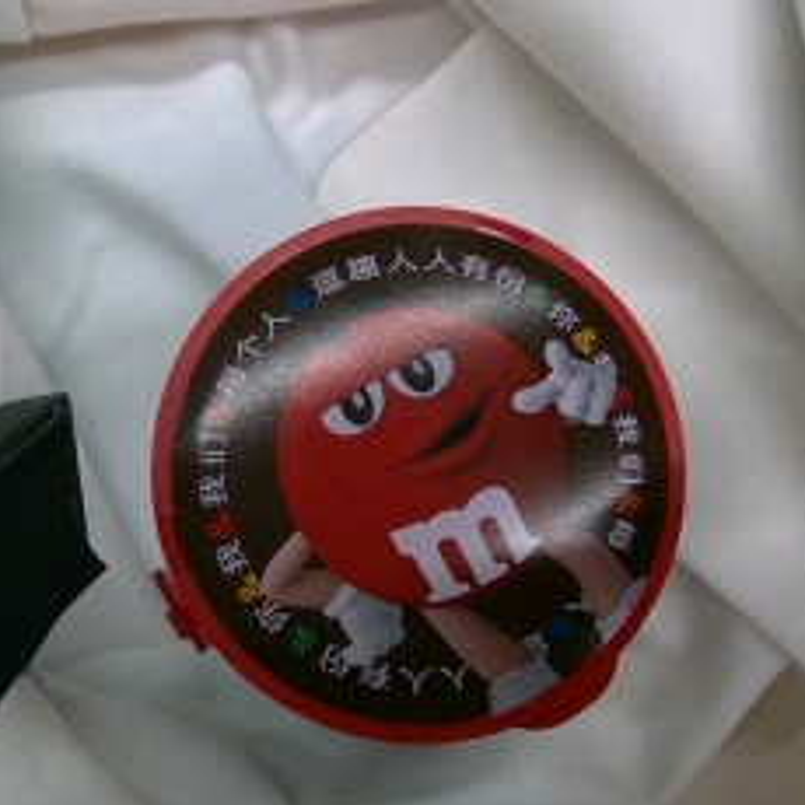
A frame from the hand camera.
For the round red candy tin near (x=418, y=446), the width is 0.06 m.
In camera coordinates, the round red candy tin near (x=418, y=446) has a depth of 0.09 m.
